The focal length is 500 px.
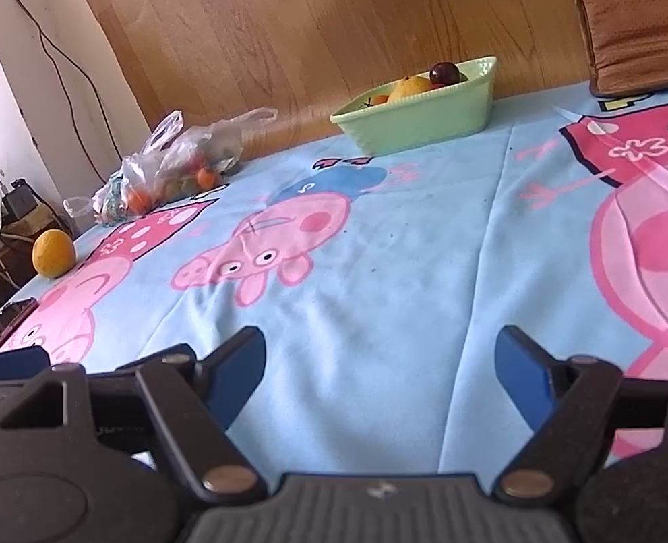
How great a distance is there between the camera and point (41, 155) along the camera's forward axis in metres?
0.79

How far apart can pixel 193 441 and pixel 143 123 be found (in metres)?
0.88

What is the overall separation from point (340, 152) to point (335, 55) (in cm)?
17.4

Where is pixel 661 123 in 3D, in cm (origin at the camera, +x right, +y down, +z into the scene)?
(23.8, -10.3, 29.8)

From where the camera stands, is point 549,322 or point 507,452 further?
point 549,322

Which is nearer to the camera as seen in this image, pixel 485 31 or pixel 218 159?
pixel 485 31

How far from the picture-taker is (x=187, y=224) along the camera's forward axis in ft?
1.76

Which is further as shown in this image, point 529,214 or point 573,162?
point 573,162

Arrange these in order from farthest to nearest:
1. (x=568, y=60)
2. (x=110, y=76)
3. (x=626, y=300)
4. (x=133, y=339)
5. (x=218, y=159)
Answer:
(x=110, y=76) → (x=218, y=159) → (x=568, y=60) → (x=133, y=339) → (x=626, y=300)

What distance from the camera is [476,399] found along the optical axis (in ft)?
0.60

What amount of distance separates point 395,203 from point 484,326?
0.552 ft

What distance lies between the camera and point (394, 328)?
0.798ft

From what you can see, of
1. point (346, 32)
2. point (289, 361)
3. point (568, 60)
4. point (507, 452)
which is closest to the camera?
point (507, 452)

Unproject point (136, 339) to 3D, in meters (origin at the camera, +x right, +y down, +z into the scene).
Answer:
(-0.146, 0.052, 0.350)

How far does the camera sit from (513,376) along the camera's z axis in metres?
0.12

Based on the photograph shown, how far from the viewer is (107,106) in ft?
2.77

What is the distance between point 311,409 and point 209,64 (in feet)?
2.11

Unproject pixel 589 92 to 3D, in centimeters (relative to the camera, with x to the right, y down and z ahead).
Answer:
(25.6, -17.6, 43.5)

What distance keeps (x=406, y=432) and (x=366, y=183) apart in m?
0.28

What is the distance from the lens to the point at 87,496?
0.05 meters

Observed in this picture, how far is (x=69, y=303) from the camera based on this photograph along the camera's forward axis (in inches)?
18.40

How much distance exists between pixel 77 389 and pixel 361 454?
0.13 metres

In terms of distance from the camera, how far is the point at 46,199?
831mm
